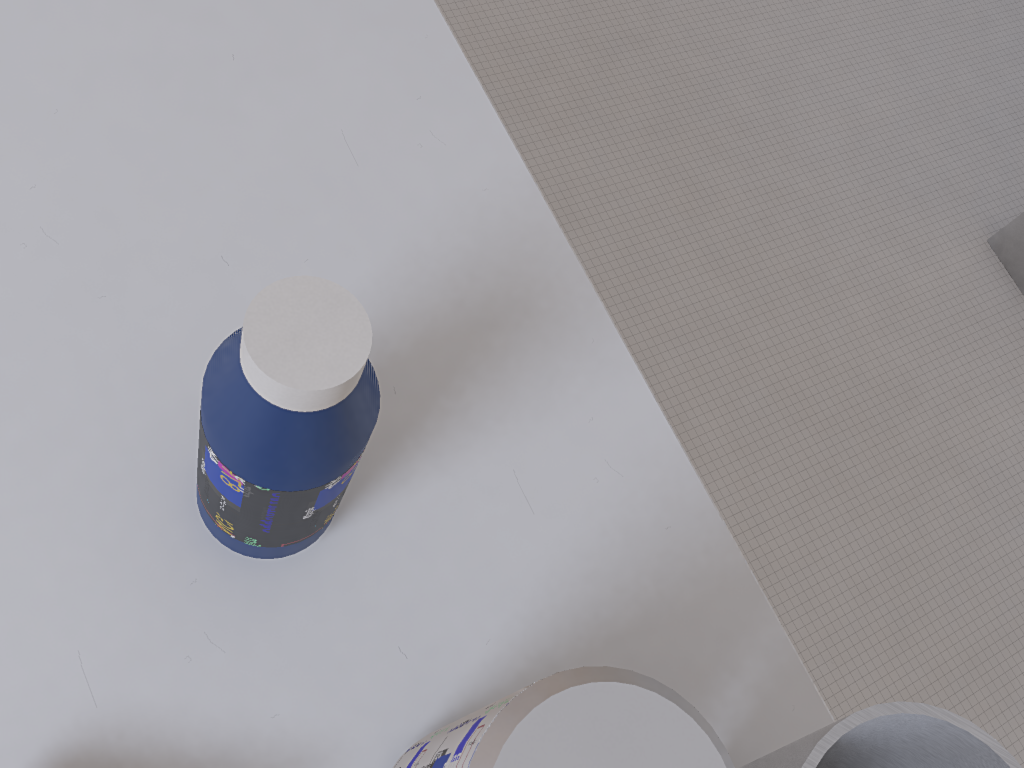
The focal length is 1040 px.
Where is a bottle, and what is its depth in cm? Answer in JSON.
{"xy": [285, 417], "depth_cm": 25.3}
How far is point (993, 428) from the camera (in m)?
1.49
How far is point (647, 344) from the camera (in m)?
1.38
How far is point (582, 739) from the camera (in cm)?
22.4
